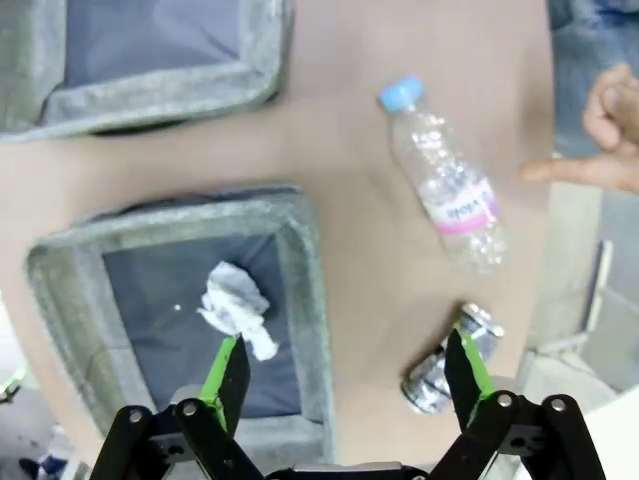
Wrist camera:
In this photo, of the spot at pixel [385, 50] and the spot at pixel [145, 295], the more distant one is the spot at pixel [145, 295].
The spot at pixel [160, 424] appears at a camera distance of nine centimetres.
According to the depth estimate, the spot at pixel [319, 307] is twenty-three centimetres from the camera.
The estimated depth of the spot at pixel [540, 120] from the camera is twenty-nine centimetres.
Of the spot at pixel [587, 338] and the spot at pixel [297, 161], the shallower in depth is the spot at pixel [297, 161].
